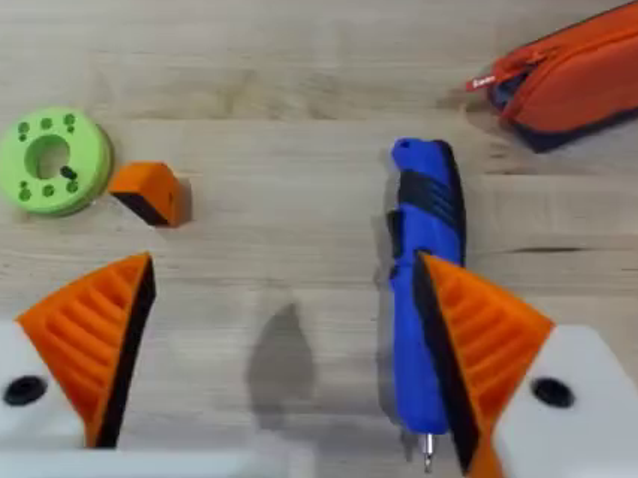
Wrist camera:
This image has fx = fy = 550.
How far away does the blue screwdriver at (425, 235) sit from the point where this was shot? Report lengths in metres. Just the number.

0.380

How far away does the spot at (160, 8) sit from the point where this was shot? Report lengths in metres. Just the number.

0.468

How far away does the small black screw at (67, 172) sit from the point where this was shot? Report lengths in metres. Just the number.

0.405

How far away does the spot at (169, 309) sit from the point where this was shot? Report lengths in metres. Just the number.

0.409

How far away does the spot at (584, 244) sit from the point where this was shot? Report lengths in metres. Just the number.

0.417

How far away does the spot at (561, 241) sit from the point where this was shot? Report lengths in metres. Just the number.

0.417

